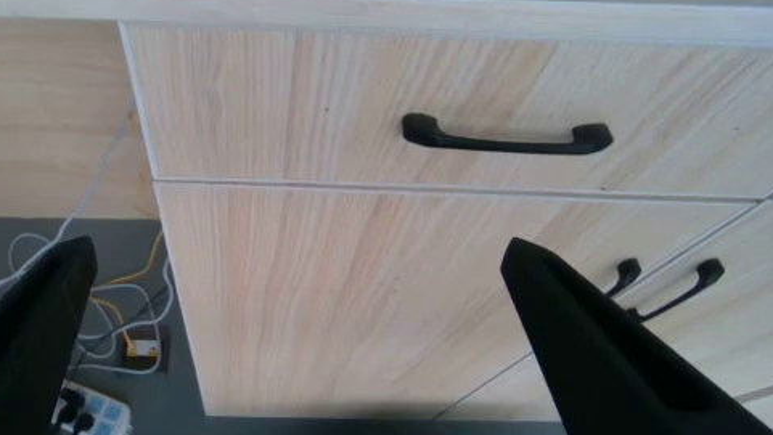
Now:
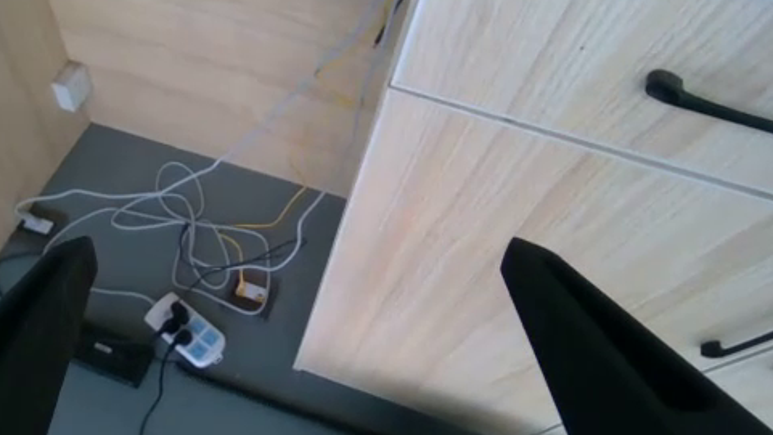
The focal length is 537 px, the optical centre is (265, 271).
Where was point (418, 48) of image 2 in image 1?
[163, 142]
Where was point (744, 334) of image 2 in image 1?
hidden
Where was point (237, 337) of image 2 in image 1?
[141, 402]
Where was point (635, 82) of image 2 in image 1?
[393, 129]
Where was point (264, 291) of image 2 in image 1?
[156, 343]
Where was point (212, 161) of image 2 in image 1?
[63, 221]
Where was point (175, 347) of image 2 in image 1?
[79, 434]
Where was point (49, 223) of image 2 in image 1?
out of view
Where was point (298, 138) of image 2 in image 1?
[142, 178]
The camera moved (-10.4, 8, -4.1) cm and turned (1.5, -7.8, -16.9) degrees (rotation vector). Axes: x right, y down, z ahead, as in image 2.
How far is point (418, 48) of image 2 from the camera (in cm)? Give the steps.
Same point in image 1: (163, 142)
Lens distortion: small
Corrected for the turn = (163, 142) rotated by (-1.5, 7.8, 16.9) degrees = (276, 145)
Parallax in x = 276 - 418 = -142 px
Pixels from centre = 276 - 265 = 11 px
Depth = (focal length * move right - pixels from centre * move ahead) / parallax = (537 * (-10.4) - 11 * (-4.1)) / (-142) = (-5584.8 - (-45.1)) / (-142) = -5539.7 / (-142) = 39.0 cm
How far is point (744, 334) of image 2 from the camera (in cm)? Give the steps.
Same point in image 1: hidden, so can't triangulate
Estimated depth ≈ 52.8 cm
